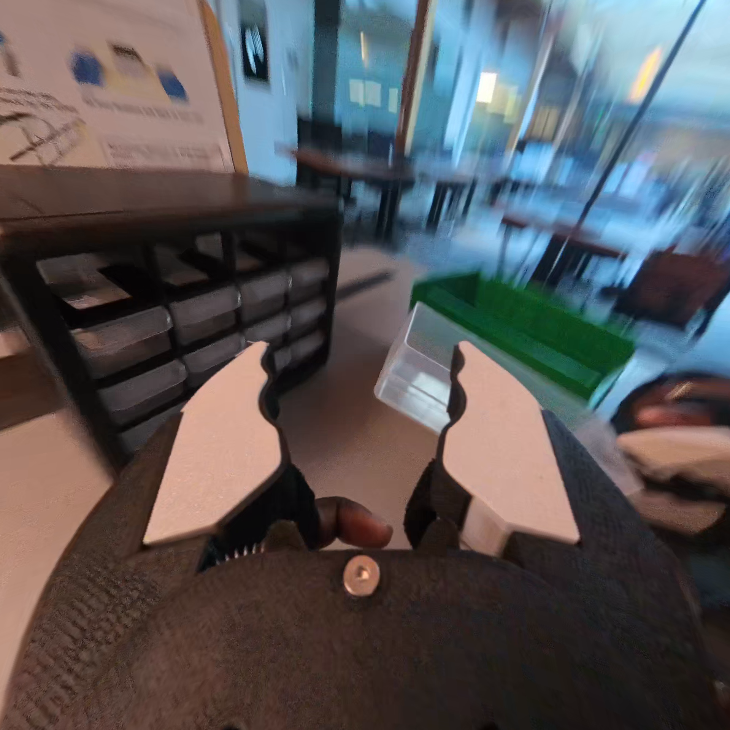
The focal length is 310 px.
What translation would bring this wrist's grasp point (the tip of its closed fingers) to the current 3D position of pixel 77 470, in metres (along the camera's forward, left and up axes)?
(0.126, 0.252, -0.103)

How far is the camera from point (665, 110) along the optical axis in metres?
3.817

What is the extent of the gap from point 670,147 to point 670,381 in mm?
5716

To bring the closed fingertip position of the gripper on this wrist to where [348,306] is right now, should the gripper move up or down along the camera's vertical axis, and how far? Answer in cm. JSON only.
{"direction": "up", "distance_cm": 10.5}

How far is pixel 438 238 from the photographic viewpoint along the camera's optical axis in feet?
13.082

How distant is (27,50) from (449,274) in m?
0.522

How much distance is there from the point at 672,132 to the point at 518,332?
551.8 centimetres

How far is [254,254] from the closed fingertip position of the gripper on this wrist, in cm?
21.6

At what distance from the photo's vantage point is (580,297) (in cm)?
288.6

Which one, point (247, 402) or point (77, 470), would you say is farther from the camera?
point (77, 470)

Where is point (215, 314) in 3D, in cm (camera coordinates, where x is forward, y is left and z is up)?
(24.8, 12.1, 4.1)

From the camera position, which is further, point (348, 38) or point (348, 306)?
point (348, 38)

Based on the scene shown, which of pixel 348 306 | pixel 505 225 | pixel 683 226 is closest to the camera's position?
pixel 348 306

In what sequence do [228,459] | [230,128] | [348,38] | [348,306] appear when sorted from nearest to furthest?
[228,459]
[230,128]
[348,306]
[348,38]

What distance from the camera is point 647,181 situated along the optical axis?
145.10 inches

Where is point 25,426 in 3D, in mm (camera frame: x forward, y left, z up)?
(296, 328, -59)

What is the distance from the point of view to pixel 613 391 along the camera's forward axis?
1.707 ft

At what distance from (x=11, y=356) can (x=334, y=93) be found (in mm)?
5852

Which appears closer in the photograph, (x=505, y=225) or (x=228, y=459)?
(x=228, y=459)

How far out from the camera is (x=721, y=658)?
24.6 centimetres

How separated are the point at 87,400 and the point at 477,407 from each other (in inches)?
9.30

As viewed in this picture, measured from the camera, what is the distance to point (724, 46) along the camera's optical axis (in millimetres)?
3387

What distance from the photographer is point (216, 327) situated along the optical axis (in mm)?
269

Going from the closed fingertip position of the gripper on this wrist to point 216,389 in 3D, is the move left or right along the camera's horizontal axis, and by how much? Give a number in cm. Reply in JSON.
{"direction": "left", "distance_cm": 4.6}

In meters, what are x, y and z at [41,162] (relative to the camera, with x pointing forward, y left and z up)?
(0.270, 0.285, 0.179)

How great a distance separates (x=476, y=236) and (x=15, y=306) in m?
4.902

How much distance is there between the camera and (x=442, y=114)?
4.573 metres
